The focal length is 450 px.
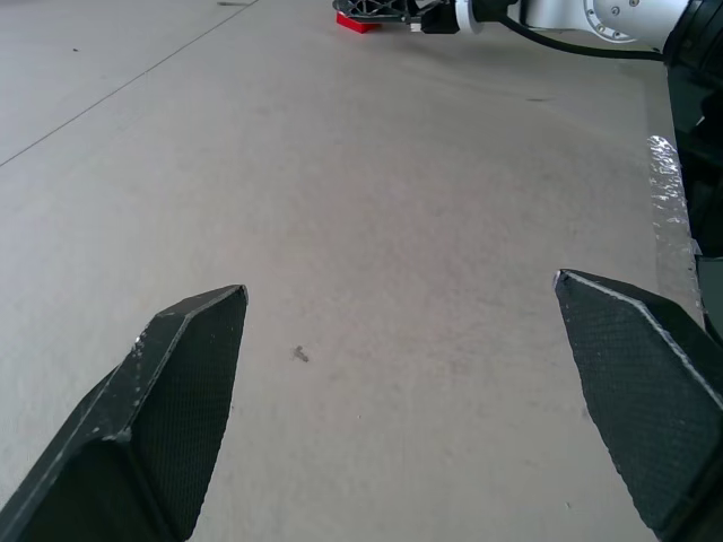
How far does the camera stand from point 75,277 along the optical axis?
0.753 feet

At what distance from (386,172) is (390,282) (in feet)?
0.299

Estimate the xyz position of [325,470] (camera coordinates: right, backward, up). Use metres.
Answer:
(-0.014, -0.171, -0.076)

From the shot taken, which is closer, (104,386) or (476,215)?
(104,386)

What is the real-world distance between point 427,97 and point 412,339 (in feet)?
0.734

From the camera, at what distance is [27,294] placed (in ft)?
0.727

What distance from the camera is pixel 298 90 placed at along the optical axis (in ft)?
1.162

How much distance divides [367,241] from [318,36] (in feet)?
0.880

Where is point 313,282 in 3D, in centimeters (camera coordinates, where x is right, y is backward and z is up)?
(-2.5, -23.2, -0.5)

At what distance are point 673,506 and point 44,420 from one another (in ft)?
0.703

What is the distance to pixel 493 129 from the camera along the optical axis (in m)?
0.330

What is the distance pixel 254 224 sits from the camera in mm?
257

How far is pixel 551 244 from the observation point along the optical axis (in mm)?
258

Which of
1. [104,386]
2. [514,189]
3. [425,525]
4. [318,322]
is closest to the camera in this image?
[104,386]

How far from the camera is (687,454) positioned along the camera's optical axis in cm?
6.1

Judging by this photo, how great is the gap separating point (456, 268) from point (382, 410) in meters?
0.093

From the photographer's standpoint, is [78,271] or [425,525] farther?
[78,271]

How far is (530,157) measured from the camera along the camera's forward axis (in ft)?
1.020

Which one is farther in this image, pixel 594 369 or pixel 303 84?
pixel 303 84

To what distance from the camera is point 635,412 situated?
0.235 feet

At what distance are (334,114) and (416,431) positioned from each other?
0.242m

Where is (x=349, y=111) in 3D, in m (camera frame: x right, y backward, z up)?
(-0.009, -0.338, 0.123)

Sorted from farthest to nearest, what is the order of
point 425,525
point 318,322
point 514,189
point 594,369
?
point 514,189
point 318,322
point 425,525
point 594,369
